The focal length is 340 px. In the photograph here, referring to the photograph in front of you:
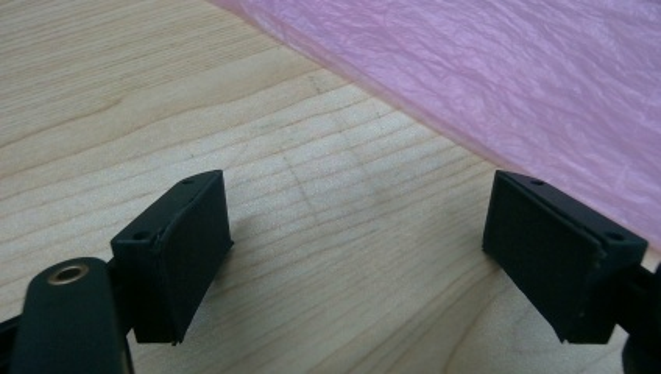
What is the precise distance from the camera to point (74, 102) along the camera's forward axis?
0.420 feet

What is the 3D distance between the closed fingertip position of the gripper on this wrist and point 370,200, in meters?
0.004

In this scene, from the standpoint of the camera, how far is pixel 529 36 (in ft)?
0.476

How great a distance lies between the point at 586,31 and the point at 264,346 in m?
0.180

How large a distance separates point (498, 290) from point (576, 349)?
2.4cm

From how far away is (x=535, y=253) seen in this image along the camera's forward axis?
0.071 m

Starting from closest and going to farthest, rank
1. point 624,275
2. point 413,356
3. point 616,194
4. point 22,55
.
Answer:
point 624,275, point 413,356, point 616,194, point 22,55

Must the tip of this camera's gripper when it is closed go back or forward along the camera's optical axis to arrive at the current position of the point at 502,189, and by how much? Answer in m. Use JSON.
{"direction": "back", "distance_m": 0.030}

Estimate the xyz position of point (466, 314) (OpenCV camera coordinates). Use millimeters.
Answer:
(39, 36, 97)

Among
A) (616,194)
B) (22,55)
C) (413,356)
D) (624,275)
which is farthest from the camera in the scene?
(22,55)

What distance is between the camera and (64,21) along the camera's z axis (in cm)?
14.7

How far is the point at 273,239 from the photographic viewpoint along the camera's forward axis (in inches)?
4.17

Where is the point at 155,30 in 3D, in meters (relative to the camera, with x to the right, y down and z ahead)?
(-0.076, -0.068, 0.145)

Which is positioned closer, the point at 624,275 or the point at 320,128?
the point at 624,275

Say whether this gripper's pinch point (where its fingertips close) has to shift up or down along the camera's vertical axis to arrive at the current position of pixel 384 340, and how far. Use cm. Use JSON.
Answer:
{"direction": "down", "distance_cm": 4.1}

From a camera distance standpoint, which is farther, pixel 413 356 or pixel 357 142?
pixel 357 142

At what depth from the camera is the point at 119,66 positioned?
13.7 cm

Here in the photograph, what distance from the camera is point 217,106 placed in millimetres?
128

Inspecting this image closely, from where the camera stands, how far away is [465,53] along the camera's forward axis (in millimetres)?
140

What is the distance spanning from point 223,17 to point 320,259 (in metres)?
0.116

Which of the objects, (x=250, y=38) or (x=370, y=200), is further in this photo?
(x=250, y=38)

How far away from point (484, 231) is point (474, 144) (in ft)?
0.110

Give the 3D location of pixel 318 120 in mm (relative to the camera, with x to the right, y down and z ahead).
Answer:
(-4, -25, 126)

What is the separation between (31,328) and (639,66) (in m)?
0.204

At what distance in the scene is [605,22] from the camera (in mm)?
149

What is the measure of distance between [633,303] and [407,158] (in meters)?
0.073

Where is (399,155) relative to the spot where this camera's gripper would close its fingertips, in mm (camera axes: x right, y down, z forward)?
(15, -13, 8)
